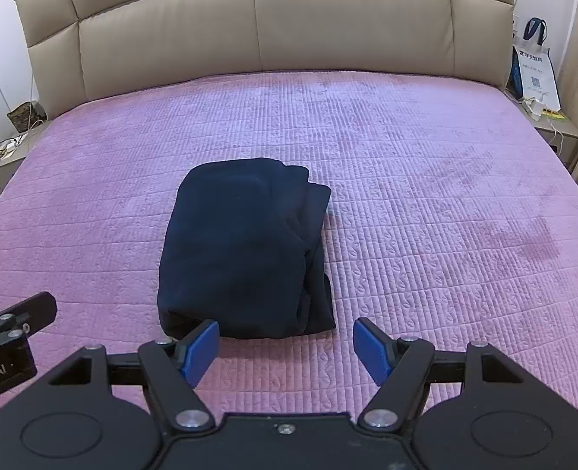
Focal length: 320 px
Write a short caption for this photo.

A folded dark garment lies on a bed in front of a robot gripper.

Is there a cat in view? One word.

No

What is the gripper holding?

The gripper isn't holding anything.

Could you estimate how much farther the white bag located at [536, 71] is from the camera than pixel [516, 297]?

23.4 in

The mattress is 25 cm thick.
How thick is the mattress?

25 cm

